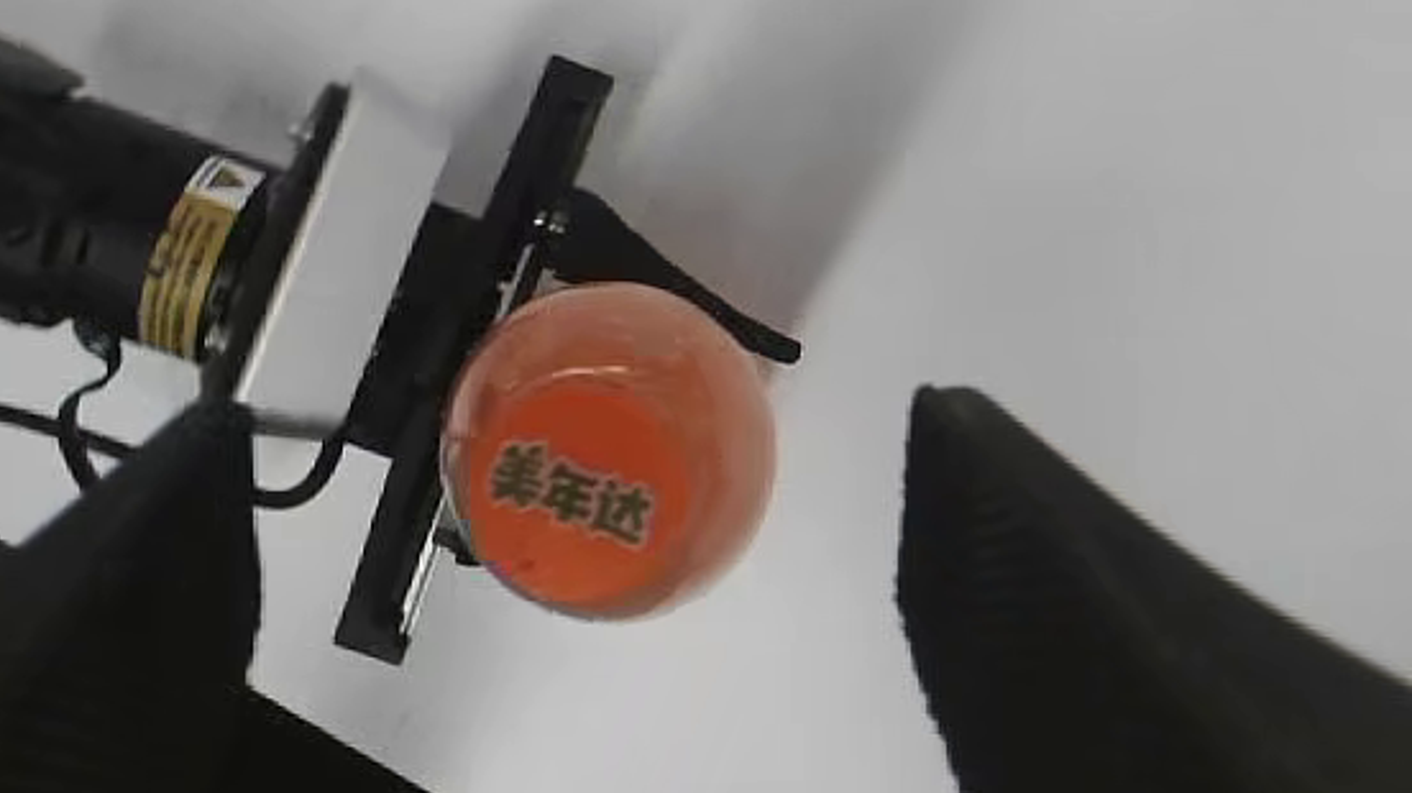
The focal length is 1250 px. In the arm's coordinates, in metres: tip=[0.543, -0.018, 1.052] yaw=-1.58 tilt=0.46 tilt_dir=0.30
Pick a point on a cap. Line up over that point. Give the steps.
Cap: at (587, 489)
Where the gripper would land: (632, 422)
Error right in the image ≈ -0.006 m
Error up in the image ≈ -0.009 m
Image right, in the arm's axes = (cos(yaw), sin(yaw)) = (cos(-1.58), sin(-1.58)) = (-0.009, -1.000)
Image up, in the arm's axes = (-sin(yaw), cos(yaw)) = (1.000, -0.009)
Move = error right * image right + error up * image up = -0.006 * (-0.009, -1.000) + (-0.009) * (1.000, -0.009) = (-0.009, 0.006) m
New position = tip + move = (0.543, -0.018) + (-0.009, 0.006) = (0.534, -0.012) m
Length of the move = sqrt((-0.009)^2 + 0.006^2) = 0.011 m
Lined up to begin with (within 0.02 m)? 0.011 < 0.02, so yes
